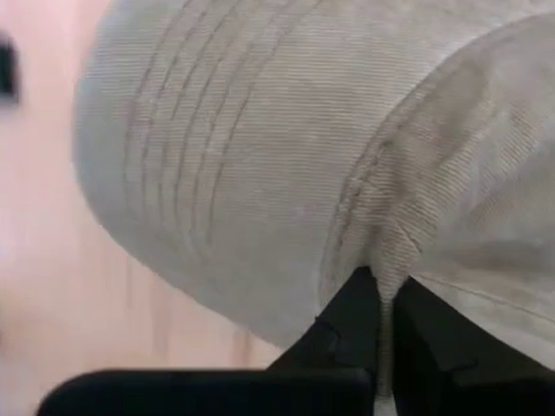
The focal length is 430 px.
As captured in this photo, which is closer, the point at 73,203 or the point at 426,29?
the point at 426,29

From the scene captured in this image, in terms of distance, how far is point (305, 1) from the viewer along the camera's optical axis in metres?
0.117

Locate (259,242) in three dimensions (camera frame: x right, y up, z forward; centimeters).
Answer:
(-0.4, -1.0, 12.1)

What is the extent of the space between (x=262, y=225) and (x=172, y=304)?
0.112 m

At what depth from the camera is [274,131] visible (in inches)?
4.42

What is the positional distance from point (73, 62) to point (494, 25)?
6.82 inches

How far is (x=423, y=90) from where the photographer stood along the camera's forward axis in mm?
101

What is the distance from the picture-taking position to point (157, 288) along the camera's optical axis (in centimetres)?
21.1

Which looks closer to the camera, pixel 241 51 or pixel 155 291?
pixel 241 51

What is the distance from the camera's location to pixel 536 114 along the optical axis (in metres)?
0.094

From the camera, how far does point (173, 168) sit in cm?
12.5

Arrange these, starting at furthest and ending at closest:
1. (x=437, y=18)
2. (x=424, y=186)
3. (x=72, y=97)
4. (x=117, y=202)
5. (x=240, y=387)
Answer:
(x=72, y=97), (x=117, y=202), (x=437, y=18), (x=424, y=186), (x=240, y=387)

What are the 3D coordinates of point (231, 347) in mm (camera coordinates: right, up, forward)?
(-22, -68, 211)

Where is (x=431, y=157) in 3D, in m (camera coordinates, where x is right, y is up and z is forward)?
(0.035, 0.011, 0.092)

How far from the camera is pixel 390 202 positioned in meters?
0.093

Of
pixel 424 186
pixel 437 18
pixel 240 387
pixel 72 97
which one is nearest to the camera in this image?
pixel 240 387

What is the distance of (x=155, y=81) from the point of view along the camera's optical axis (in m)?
0.123

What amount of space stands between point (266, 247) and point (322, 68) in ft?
0.167

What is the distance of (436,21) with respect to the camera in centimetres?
11.0

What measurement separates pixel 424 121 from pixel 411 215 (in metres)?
0.025

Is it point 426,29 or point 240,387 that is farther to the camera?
point 426,29

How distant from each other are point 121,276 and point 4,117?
89 mm
